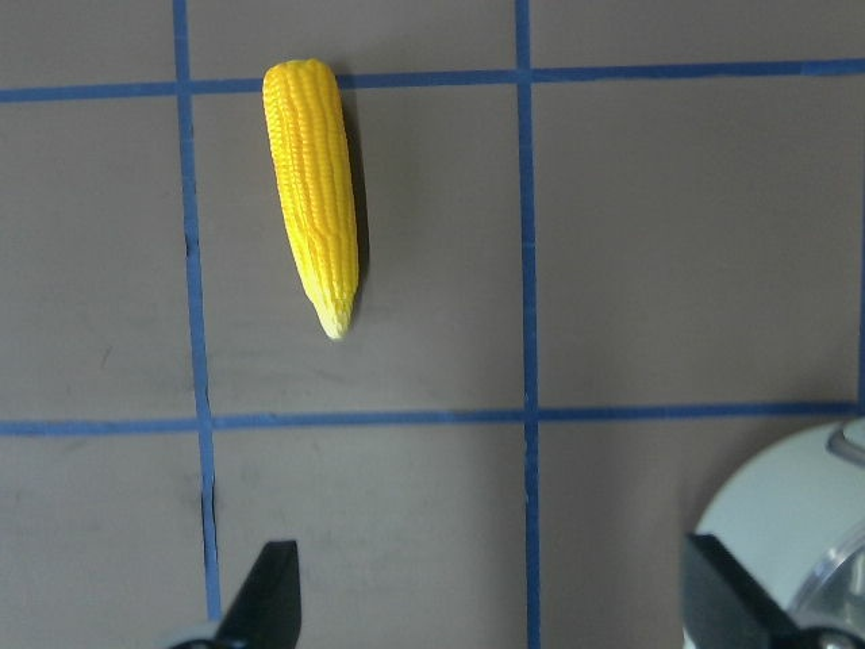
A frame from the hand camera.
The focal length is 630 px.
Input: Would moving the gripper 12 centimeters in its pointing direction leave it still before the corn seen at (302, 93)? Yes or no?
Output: yes
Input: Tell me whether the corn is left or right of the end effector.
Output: left
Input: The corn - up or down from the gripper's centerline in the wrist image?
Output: up
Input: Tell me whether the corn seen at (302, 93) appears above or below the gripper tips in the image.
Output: above
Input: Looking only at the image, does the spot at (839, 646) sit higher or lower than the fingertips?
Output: lower
